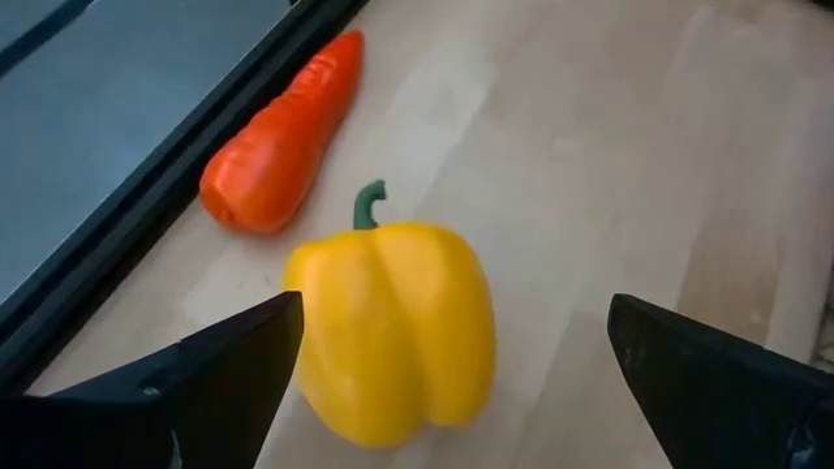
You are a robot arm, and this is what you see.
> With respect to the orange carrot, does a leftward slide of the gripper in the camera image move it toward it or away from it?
Toward it.
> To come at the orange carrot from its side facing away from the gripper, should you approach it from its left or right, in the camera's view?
Left.
